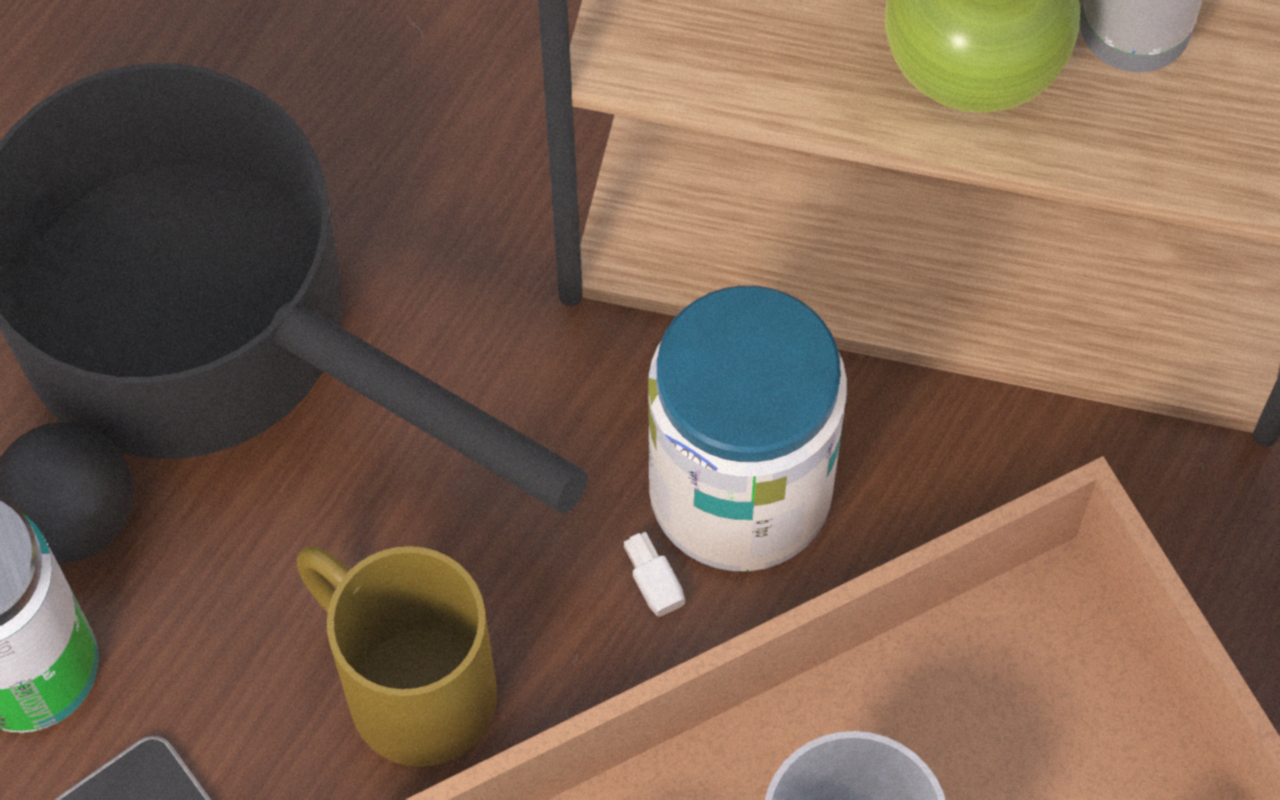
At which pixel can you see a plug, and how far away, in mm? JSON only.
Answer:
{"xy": [654, 576], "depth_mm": 1418}

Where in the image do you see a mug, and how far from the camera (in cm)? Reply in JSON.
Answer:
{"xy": [408, 645], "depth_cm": 141.3}

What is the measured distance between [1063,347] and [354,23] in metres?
0.407

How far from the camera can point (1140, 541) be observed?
135.6 centimetres

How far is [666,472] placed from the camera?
136.2 cm

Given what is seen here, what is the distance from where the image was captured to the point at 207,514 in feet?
4.741

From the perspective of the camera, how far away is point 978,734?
139.4cm

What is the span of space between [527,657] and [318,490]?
13.4 centimetres

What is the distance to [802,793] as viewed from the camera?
1341 millimetres

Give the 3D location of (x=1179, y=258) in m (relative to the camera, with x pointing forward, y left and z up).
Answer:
(1.484, -0.269, 0.070)

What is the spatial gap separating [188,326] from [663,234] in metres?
0.241

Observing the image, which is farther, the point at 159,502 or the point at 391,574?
the point at 159,502

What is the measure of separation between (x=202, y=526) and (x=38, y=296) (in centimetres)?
15.1

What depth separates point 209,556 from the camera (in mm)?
1436

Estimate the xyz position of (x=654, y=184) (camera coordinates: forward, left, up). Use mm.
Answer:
(1503, -7, 109)

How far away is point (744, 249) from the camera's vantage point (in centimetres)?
148.8

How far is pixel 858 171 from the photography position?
1505 millimetres

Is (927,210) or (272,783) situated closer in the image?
(272,783)
